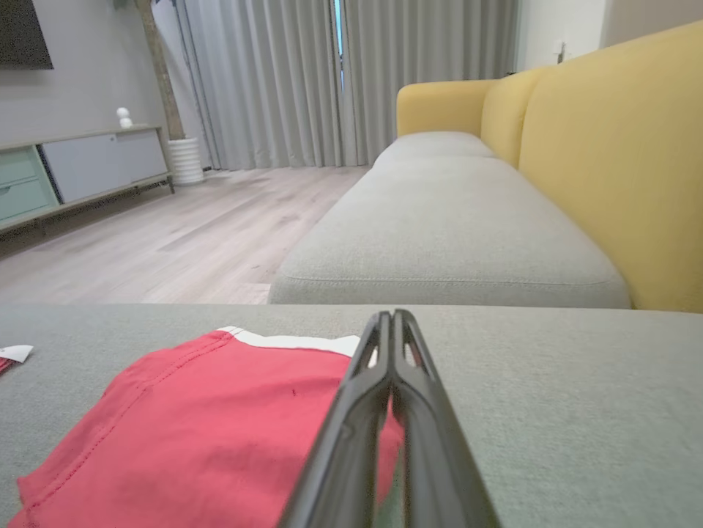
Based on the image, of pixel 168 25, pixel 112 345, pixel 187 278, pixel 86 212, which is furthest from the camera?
pixel 168 25

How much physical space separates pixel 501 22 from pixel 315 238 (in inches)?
125.85

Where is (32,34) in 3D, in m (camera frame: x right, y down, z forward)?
(-1.789, -1.290, 2.200)

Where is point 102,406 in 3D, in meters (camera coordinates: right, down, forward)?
(-0.137, 0.079, 0.205)

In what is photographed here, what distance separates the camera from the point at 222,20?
11.088ft

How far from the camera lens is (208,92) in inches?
142.95

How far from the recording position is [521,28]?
272.0 cm

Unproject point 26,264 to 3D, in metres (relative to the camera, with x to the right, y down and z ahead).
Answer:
(-1.476, 0.004, 1.751)

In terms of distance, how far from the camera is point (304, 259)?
60.6cm

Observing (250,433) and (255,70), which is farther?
(255,70)

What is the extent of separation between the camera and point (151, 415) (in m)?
0.192

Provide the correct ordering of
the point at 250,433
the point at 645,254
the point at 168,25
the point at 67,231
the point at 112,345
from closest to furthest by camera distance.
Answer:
the point at 250,433, the point at 112,345, the point at 645,254, the point at 67,231, the point at 168,25

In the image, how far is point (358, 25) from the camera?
3.164m

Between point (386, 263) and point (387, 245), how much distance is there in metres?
0.049

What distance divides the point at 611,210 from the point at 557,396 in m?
0.511

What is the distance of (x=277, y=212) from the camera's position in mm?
2233

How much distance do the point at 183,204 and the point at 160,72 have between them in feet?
3.927

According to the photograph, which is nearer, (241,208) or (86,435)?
(86,435)

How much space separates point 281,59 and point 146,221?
2.020 metres

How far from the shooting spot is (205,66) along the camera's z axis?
354.9 centimetres

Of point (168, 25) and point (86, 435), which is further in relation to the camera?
point (168, 25)

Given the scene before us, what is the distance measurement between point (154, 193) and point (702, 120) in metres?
3.287

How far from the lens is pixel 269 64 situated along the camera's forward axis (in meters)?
3.433
